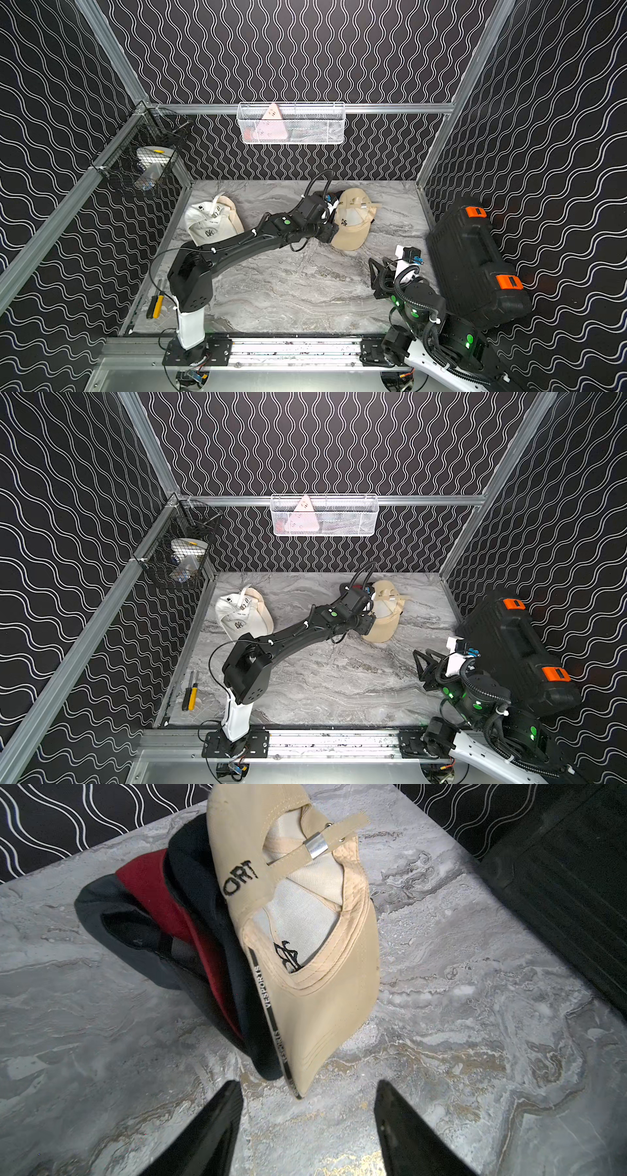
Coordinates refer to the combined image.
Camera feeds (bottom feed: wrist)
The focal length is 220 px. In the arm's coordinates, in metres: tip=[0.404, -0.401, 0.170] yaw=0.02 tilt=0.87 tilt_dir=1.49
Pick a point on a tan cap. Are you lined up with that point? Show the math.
Tan cap: pixel (325, 994)
Spot straight below the gripper: (292, 1078)
Error right in the image ≈ 0.027 m
Error up in the image ≈ 0.069 m
Image right, in the arm's axes = (cos(yaw), sin(yaw)) = (cos(0.02), sin(0.02)) = (1.000, 0.020)
Image up, in the arm's axes = (-sin(yaw), cos(yaw)) = (-0.020, 1.000)
Move = error right × image right + error up × image up = 0.027 × (1.000, 0.020) + 0.069 × (-0.020, 1.000) = (0.026, 0.070) m
Target = tip + move = (0.404, -0.401) + (0.026, 0.070) = (0.430, -0.331) m
Distance to move = √(0.026² + 0.070²) = 0.075 m
Lined up (within 0.02 m)? 0.075 ≥ 0.02, so no
